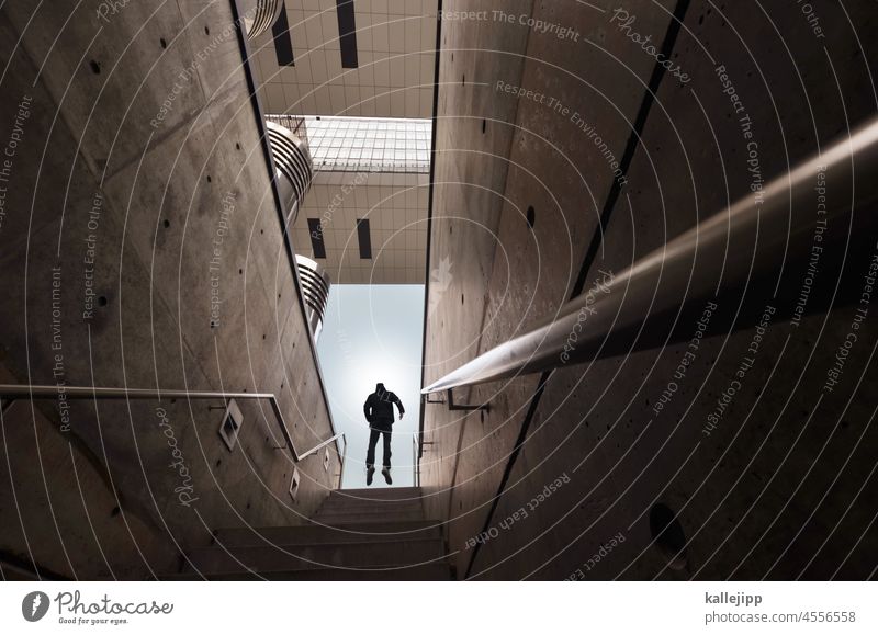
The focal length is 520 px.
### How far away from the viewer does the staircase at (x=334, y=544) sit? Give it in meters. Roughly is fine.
Close to 3.73 meters.

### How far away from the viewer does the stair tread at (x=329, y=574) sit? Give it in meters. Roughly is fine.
Close to 3.37 meters.

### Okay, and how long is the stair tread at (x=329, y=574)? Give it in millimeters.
close to 1875 millimeters

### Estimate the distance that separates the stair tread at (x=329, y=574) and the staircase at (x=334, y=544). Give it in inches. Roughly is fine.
14 inches or so.

